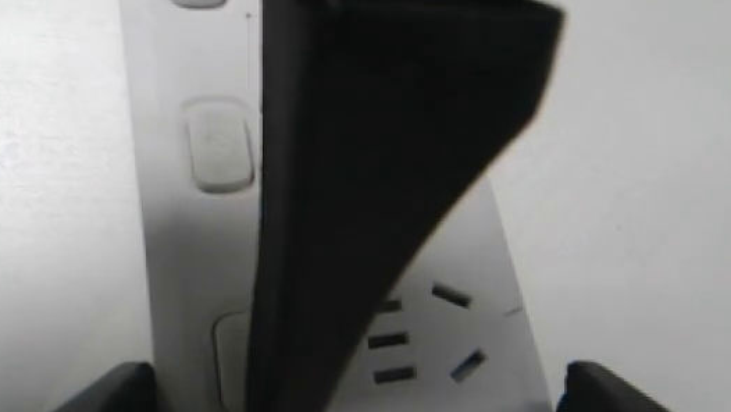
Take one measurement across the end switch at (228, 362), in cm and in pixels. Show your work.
Physical size ~ 1.6 cm
Endpoints: (226, 410), (231, 314)
Size in the image = sqrt((231 - 226)**2 + (410 - 314)**2) = 96 px
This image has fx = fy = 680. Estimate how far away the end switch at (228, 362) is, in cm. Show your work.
Distance = focal length * physical size / size in the image = 680 * 1.6 / 96 = 11.3 cm
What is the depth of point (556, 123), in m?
0.188
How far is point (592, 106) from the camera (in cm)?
19.2
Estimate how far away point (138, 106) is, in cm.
13.1
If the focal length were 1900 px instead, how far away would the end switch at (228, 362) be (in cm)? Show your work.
Distance = focal length * physical size / size in the image = 1900 * 1.6 / 96 = 31.7 cm
